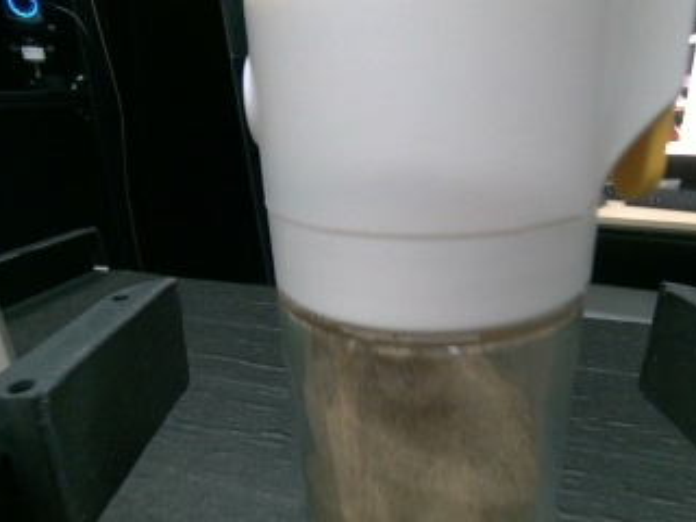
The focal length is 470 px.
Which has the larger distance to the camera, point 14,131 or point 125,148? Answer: point 125,148
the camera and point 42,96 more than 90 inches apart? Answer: No.
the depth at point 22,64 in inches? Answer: 41.0
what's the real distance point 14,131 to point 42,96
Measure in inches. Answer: 4.0
